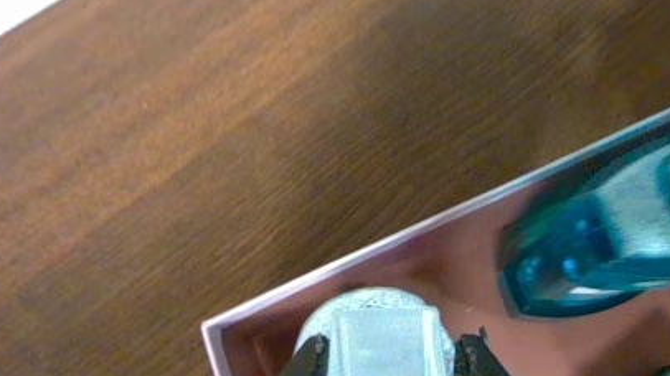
How far off is point 609,178 from whoever took this picture? Roughly is fine. Answer: 15 cm
what is the distance from camera to point 2,56 minus the distance to point 129,324
Roughly is fine. Answer: 7 cm
Point 129,324 and point 609,178: distance? Roughly is fine. Answer: 24 cm
Find the real distance, not the image one, between point 2,56 and point 446,197. Roughly is fine. Answer: 28 cm
How far back from the lens is point 162,302? Roughly is fine. Answer: 28 cm
Quick sanity check: point 132,281 more than 20 cm out from the camera? Write 1 for yes and 0 for no. Answer: 1
